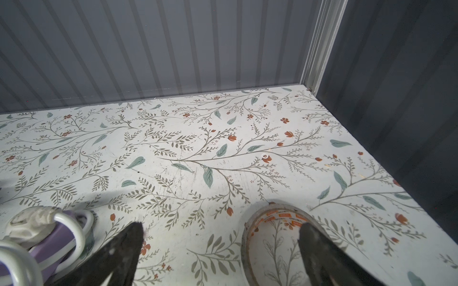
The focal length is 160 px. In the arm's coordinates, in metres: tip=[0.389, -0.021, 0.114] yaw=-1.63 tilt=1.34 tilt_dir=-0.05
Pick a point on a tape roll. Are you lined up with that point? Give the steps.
Tape roll: pixel (280, 210)
Spot straight below the gripper: (227, 278)
Gap right in the image: about 0.062 m
Gap up in the image: about 0.053 m
Image right, in the arm's axes = (cos(yaw), sin(yaw)) = (cos(-1.63), sin(-1.63)) = (-0.059, -0.998)
Image up, in the arm's axes = (-sin(yaw), cos(yaw)) = (0.998, -0.059)
Move = gap right * image right + gap up * image up = 0.062 * (-0.059, -0.998) + 0.053 * (0.998, -0.059) = (0.049, -0.065) m
Goal = tip + move = (0.389, -0.021) + (0.049, -0.065) = (0.438, -0.086) m
Length of the move = sqrt(0.049^2 + (-0.065)^2) = 0.081 m
Lined up (within 0.02 m)? 0.081 >= 0.02, so no
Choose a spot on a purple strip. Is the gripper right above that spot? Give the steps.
Purple strip: pixel (57, 245)
Spot straight below the gripper: (227, 278)
Gap right in the image: about -0.169 m
Gap up in the image: about 0.018 m
Image right, in the arm's axes = (cos(yaw), sin(yaw)) = (cos(-1.63), sin(-1.63)) = (-0.059, -0.998)
Image up, in the arm's axes = (-sin(yaw), cos(yaw)) = (0.998, -0.059)
Move = gap right * image right + gap up * image up = -0.169 * (-0.059, -0.998) + 0.018 * (0.998, -0.059) = (0.028, 0.168) m
Goal = tip + move = (0.389, -0.021) + (0.028, 0.168) = (0.417, 0.147) m
Length of the move = sqrt(0.028^2 + 0.168^2) = 0.170 m
Lined up (within 0.02 m)? 0.170 >= 0.02, so no
